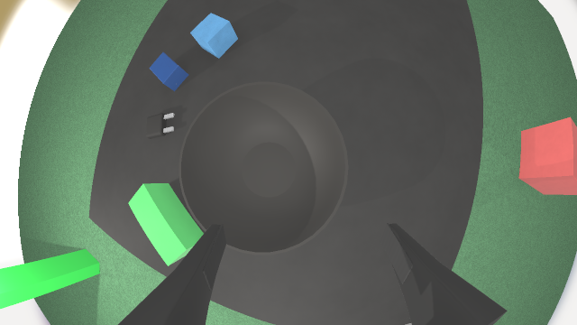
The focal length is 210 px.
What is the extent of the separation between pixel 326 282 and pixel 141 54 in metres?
0.523

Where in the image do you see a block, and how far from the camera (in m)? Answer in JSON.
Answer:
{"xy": [165, 221], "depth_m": 0.217}

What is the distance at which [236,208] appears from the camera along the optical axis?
251 mm

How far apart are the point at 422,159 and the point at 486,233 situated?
1322mm

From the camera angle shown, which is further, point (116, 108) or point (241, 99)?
point (116, 108)

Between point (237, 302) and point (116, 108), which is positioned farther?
point (116, 108)

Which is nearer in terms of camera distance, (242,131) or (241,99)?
(241,99)

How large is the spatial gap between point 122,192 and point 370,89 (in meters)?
0.445

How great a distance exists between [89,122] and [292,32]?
190.0 cm

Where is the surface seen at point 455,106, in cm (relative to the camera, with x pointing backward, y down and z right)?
(-25.4, -9.1, 27.1)

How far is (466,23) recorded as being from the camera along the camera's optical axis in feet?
0.857

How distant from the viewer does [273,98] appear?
230 mm

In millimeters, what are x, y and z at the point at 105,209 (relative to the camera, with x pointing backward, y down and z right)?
(-291, 93, -358)

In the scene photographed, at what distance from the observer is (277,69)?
11.07 inches

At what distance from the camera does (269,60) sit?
284 mm

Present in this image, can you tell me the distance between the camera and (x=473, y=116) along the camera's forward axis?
0.249m

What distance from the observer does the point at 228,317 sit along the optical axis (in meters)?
0.953

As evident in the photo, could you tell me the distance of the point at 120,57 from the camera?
3.894ft
